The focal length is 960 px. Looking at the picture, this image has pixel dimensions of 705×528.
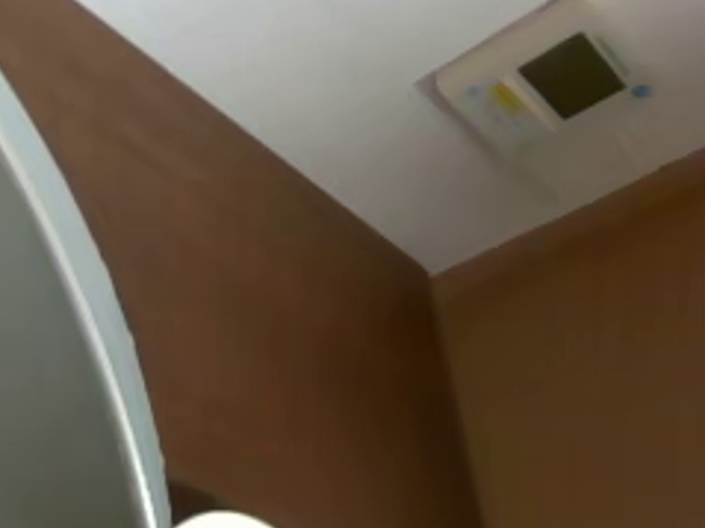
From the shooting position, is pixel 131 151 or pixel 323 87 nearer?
pixel 131 151

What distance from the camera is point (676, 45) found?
0.77 meters

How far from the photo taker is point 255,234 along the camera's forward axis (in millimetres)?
700

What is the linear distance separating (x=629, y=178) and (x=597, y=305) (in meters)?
0.12

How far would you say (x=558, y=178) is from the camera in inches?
34.01

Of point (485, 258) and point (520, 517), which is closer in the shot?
point (520, 517)

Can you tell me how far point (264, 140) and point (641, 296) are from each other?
0.33 metres

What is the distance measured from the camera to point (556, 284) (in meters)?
0.87

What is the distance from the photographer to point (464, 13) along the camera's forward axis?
70.4cm

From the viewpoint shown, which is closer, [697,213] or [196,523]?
[196,523]

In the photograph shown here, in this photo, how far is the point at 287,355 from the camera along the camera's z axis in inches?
26.29

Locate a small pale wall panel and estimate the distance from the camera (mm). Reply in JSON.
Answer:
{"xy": [544, 84], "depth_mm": 772}

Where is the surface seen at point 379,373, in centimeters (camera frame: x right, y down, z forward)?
(1.7, 8.5, 77.0)

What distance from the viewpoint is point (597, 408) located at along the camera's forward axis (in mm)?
805

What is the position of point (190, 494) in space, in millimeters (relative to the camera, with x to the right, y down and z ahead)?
(-89, 125, 517)

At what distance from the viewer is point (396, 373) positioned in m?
0.80

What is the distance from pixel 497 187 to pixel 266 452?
1.196 ft

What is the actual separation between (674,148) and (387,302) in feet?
0.87
